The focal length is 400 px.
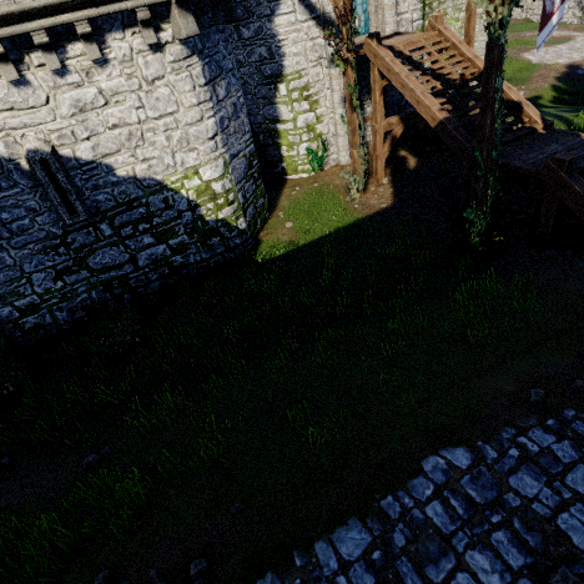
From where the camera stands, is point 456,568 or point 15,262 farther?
point 15,262

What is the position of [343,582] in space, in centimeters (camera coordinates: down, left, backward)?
(324, -58, -456)

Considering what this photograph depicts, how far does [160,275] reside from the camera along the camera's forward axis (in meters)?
14.1

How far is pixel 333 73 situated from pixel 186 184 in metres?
8.94

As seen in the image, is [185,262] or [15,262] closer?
[15,262]

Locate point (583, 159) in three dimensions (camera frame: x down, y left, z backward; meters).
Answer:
(-3.76, -8.17, -11.16)

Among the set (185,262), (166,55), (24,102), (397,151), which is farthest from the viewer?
(397,151)

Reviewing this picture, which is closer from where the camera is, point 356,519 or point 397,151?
point 356,519

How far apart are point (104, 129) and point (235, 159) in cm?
431

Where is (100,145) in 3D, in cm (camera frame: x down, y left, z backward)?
(-420, 546, -1125)

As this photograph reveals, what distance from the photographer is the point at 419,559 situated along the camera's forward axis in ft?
14.7

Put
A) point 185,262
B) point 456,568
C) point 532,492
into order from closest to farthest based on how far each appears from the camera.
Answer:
point 456,568, point 532,492, point 185,262

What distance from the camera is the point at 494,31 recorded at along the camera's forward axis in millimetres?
8576

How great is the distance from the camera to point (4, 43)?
30.4ft

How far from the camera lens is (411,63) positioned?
14587mm

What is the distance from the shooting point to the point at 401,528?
4754 millimetres

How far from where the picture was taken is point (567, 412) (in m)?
5.27

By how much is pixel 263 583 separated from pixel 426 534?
78.4 inches

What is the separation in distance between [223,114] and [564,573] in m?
13.4

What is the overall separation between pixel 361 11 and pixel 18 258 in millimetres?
16472

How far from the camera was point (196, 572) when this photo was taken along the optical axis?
5162mm

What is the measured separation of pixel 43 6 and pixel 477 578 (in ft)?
42.5

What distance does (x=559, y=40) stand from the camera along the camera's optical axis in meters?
27.0
